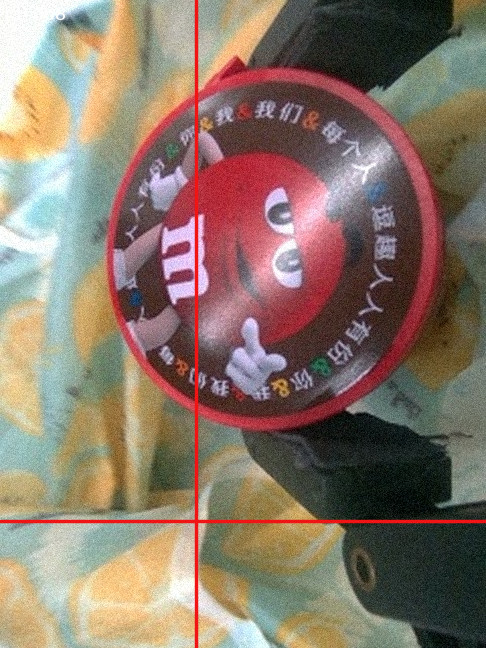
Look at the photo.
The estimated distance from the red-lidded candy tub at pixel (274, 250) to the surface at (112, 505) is 12.3 centimeters.
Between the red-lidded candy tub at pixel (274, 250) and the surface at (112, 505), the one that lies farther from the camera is the surface at (112, 505).
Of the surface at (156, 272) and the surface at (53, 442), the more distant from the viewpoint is the surface at (53, 442).
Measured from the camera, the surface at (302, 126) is 6.9 centimeters away.
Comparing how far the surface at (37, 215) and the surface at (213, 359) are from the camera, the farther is the surface at (37, 215).
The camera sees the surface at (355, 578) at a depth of 6.8 centimeters.
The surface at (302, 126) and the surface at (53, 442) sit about 12.7 centimeters from each other.
